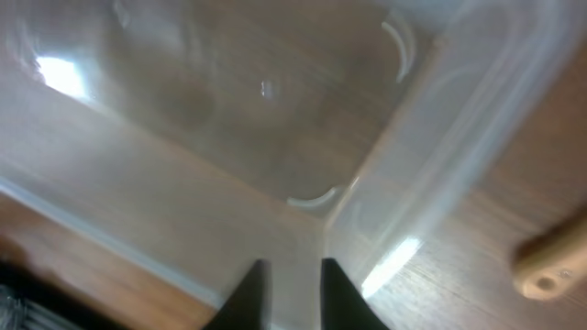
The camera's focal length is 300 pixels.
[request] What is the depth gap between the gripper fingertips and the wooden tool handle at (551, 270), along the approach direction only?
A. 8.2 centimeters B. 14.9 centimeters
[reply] A.
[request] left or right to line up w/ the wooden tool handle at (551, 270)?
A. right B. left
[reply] A.
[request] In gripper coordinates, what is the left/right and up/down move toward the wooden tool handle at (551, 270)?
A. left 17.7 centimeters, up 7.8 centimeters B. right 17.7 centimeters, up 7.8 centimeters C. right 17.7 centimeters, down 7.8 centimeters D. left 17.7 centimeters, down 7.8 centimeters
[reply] C.
